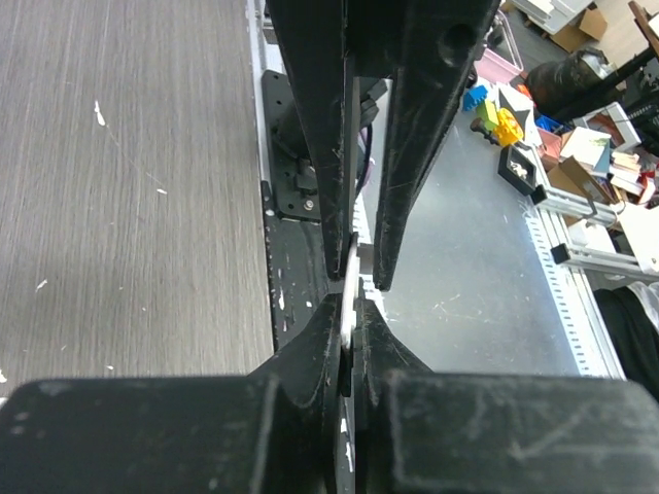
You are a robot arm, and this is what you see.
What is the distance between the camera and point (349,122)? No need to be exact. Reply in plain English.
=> Depth: 12 centimeters.
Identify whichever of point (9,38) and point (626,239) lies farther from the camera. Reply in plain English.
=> Point (626,239).
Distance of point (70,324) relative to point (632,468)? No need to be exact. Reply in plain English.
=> ~36 centimeters
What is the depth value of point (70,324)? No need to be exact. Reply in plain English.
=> About 33 centimeters.
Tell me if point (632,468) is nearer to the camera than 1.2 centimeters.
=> No
